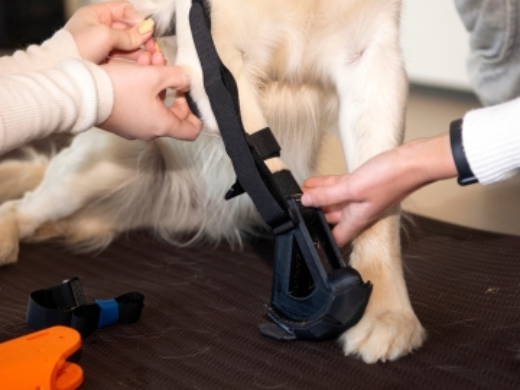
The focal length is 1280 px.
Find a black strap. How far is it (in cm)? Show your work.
Position in the image: (78, 309)
Edges: (28, 308), (140, 309)
Size in pixels = √((140 - 28)² + (309 - 308)²) = 112 px
Real size ≈ 9.5 cm
Depth = focal length × real size / size in pixels = 1280 × 9.5 / 112 = 108.6 cm
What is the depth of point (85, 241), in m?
1.34
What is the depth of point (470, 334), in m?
1.06
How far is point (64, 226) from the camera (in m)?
1.37
